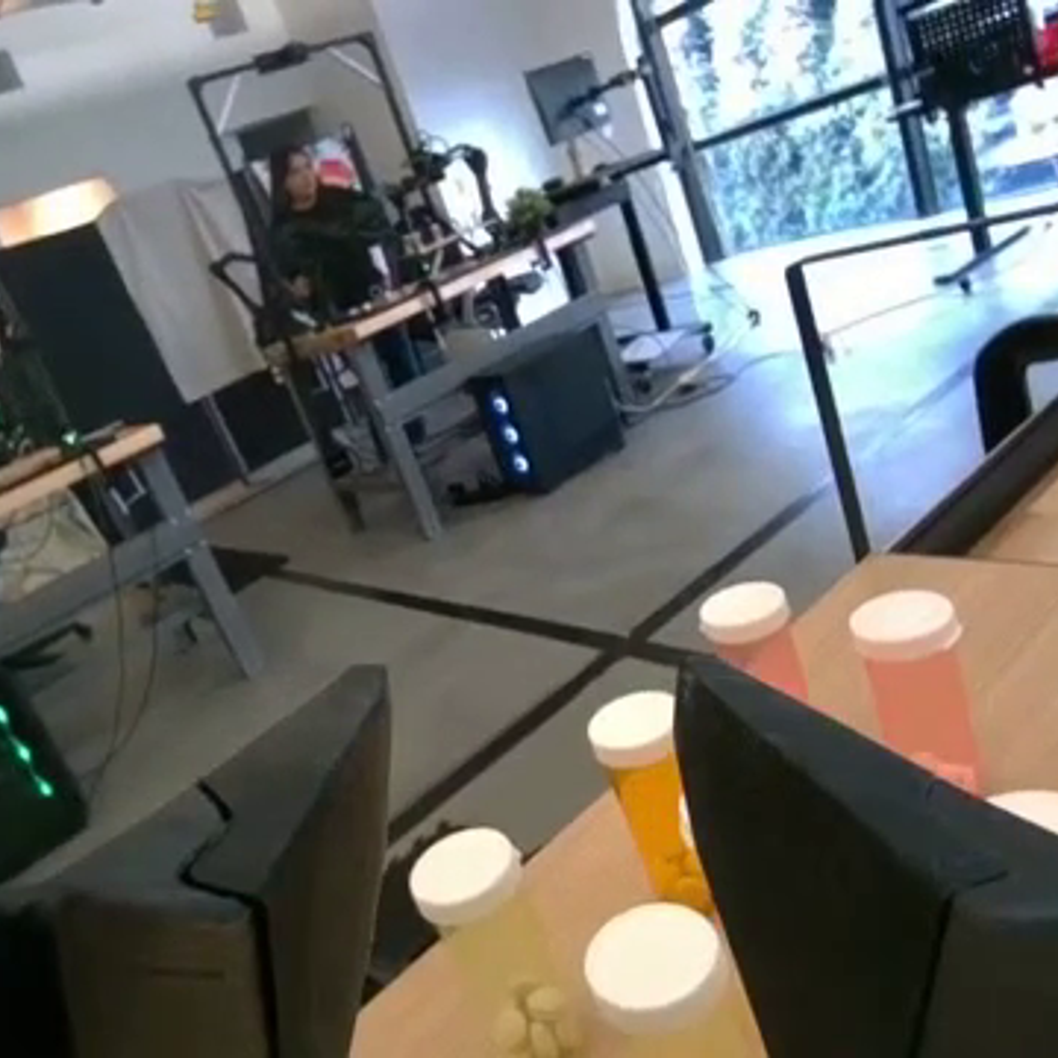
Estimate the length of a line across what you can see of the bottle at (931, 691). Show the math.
Actual size ≈ 2.3 cm
Opposite edges: (877, 708), (964, 681)
Size in pixels = √((964 − 877)² + (708 − 681)²) = 91 px
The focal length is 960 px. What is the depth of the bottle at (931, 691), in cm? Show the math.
Distance = focal length × actual size / size in pixels = 960 × 2.3 / 91 = 24.3 cm
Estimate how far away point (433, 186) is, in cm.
325.6
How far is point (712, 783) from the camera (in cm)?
9.2
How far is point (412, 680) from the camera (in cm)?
246.7
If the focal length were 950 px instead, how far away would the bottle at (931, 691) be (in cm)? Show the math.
Distance = focal length × actual size / size in pixels = 950 × 2.3 / 91 = 24.0 cm
